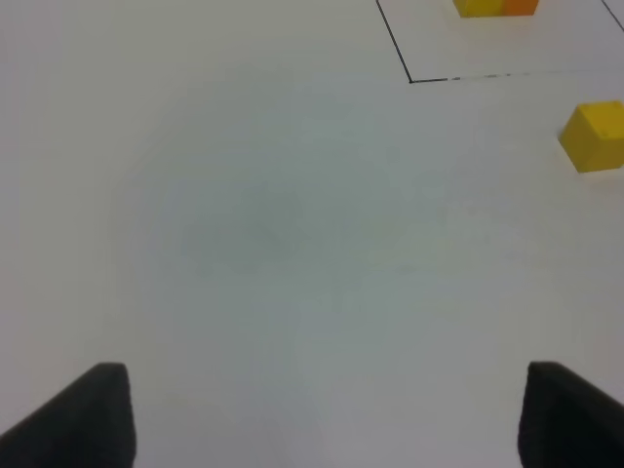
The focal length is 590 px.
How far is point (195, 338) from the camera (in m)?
0.36
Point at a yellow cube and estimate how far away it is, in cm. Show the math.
Position in the image: (592, 136)
Opposite edges: (591, 103), (591, 171)
Span in the image = 171 − 103 = 68 px
Real span ≈ 5.0 cm
Depth = focal length × real span / span in the image = 590 × 5.0 / 68 = 43.4 cm
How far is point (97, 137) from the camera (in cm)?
46.0
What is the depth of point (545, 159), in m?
0.46
